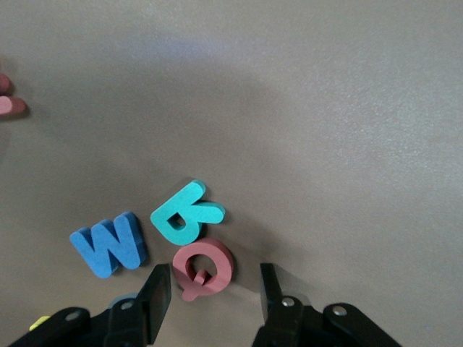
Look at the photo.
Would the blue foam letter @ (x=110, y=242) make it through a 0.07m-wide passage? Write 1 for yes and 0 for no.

1

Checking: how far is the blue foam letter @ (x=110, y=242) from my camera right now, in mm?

152mm

